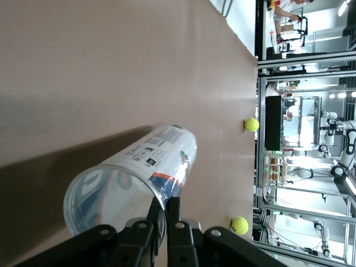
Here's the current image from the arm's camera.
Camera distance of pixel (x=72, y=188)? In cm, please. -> 16.6
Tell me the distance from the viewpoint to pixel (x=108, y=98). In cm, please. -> 25.4
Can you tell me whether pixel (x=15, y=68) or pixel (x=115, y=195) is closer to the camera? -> pixel (x=15, y=68)
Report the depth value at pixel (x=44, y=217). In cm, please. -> 19.0
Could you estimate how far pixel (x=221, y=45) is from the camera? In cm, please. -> 65.4
